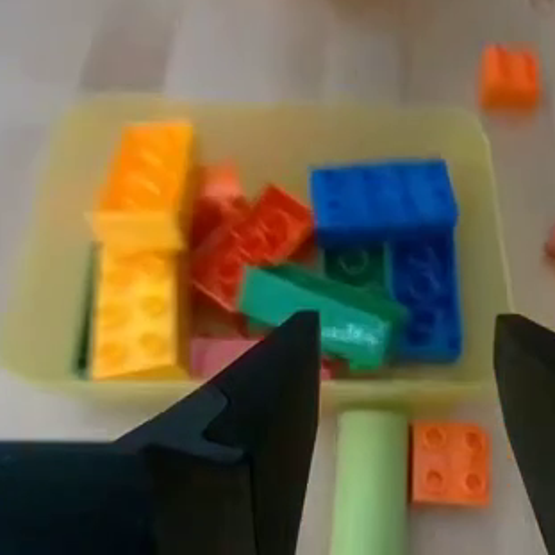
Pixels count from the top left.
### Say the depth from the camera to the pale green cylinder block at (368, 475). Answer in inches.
8.8

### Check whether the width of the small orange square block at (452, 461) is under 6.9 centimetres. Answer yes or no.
Yes

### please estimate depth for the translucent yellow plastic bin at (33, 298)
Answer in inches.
8.6

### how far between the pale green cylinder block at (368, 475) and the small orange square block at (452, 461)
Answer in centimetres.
3.4

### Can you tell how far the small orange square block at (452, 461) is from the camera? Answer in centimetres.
22.9

